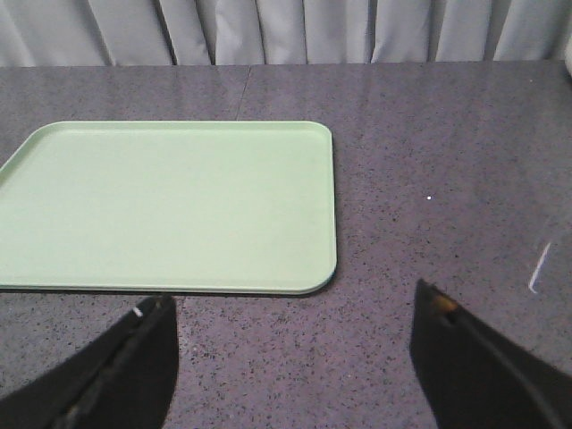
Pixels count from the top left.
Q1. If you want to line up with the tray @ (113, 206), is it a left or a right move?
A1. Left.

Q2. Question for the scene: gripper goes 0.4 metres ahead in its facing direction — is the tray still beyond it? (yes/no)
A2. No.

